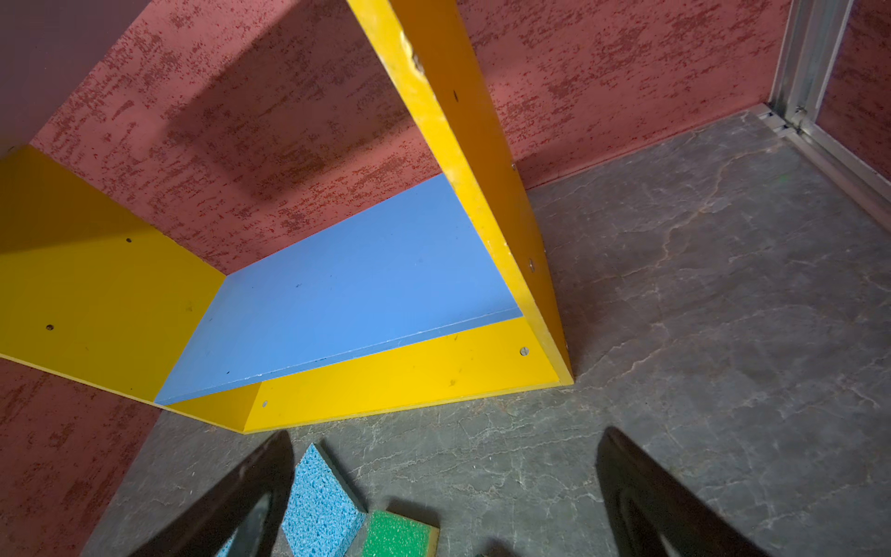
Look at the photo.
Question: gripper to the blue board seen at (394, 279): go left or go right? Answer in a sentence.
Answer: Pretty sure it's left.

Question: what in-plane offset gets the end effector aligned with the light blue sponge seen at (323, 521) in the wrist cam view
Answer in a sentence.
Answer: Correction is 12.5 centimeters to the left and 29.6 centimeters down.

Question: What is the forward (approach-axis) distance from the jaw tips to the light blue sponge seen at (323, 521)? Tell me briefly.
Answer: Roughly 13.1 centimeters.

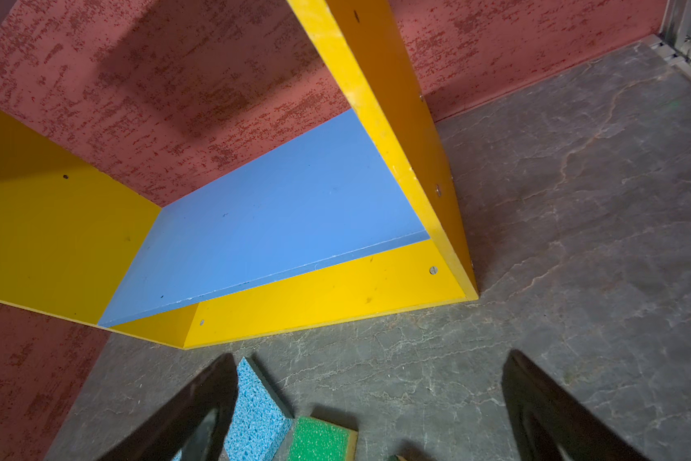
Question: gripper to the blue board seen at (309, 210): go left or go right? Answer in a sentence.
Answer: Pretty sure it's left.

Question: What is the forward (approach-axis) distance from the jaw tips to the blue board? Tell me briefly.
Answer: Roughly 19.4 centimeters.

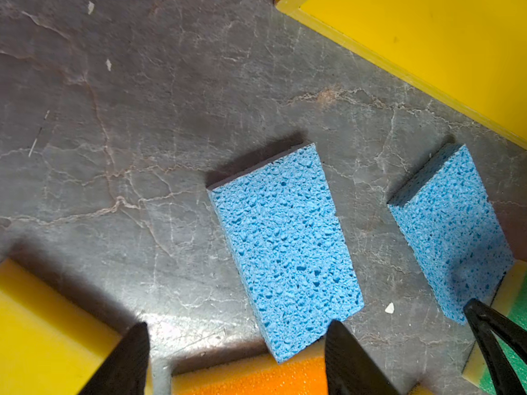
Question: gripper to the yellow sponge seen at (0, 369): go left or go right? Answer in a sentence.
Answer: Pretty sure it's left.

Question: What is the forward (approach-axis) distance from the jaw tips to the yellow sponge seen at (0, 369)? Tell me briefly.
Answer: Roughly 2.5 centimeters.

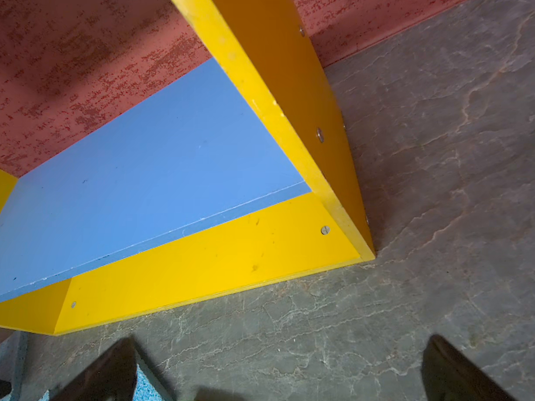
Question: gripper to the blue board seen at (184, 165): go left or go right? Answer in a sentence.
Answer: Pretty sure it's left.

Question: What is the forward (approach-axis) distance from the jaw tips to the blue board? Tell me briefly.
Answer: Roughly 17.7 centimeters.

